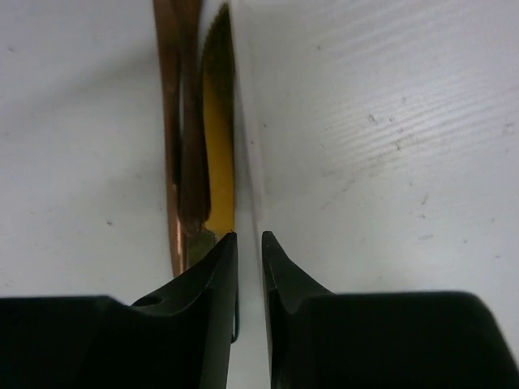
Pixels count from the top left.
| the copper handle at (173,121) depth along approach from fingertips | 0.033m |
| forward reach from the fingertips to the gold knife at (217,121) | 0.034m |
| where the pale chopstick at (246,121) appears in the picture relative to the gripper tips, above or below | above |
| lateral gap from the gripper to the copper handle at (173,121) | 0.033m left |
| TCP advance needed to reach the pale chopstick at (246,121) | 0.033m |
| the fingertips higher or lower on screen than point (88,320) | higher |
